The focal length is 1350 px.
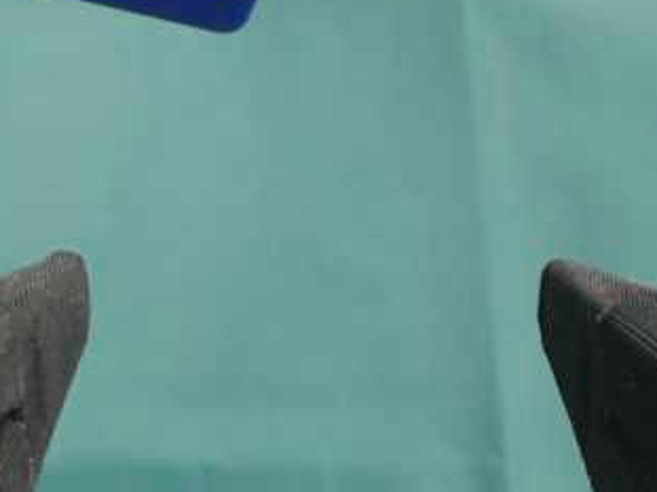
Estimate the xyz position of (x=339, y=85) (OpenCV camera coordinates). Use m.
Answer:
(0.005, -0.070, 0.589)

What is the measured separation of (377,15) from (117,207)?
15.8 cm

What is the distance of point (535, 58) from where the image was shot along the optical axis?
1.991 feet

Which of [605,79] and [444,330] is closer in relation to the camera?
[444,330]

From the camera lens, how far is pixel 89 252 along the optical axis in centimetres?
52.9

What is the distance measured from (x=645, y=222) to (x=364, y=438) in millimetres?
157

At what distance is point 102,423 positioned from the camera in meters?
0.485

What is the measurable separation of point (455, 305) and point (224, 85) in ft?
0.479

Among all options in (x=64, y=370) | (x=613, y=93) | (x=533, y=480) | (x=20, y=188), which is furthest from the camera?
(x=613, y=93)

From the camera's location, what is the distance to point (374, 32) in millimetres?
610

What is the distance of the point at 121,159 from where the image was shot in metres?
0.558

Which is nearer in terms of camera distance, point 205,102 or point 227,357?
point 227,357

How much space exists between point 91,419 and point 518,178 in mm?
204

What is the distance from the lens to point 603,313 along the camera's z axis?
141 millimetres

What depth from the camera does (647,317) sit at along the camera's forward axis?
0.135 m

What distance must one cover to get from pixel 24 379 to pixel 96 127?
0.439m

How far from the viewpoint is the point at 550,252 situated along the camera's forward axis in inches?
21.37

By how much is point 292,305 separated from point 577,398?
370 millimetres

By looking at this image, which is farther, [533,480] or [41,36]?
[41,36]

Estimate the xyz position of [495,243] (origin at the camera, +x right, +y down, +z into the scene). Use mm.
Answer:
(67, -1, 543)

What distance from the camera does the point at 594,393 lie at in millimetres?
147

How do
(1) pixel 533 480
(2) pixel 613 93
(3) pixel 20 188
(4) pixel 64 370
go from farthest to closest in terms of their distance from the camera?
(2) pixel 613 93
(3) pixel 20 188
(1) pixel 533 480
(4) pixel 64 370

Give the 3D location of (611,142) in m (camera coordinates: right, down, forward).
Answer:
(0.122, -0.044, 0.580)
